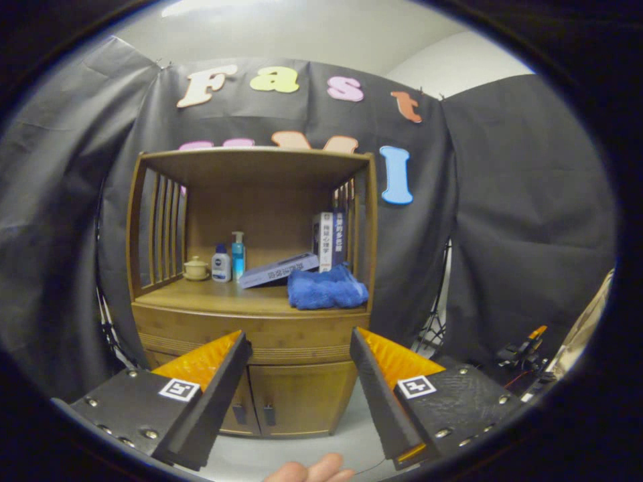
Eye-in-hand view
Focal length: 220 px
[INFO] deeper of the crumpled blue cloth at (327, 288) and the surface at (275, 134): the surface at (275, 134)
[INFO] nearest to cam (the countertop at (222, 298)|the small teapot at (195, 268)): the countertop
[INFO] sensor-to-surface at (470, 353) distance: 95.7cm
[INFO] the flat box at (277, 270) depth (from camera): 63.7cm
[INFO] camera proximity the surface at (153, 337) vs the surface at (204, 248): the surface at (153, 337)
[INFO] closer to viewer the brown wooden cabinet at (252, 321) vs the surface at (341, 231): the brown wooden cabinet at (252, 321)
